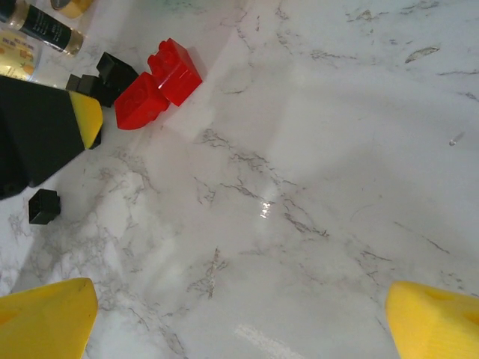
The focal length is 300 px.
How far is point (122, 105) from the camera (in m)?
0.27
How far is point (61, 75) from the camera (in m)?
0.43
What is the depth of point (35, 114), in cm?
15.6
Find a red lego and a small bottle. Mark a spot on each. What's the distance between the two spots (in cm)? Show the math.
Red lego: pixel (177, 76), depth ~ 24.0 cm
Small bottle: pixel (20, 15), depth ~ 35.2 cm
Offset across the image ~ 24.1 cm
Depth offset = 35.2 - 24.0 = 11.2 cm
Straight-line distance = sqrt(offset across the image**2 + depth offset**2) = sqrt(24.1**2 + 11.2**2) = 26.6 cm
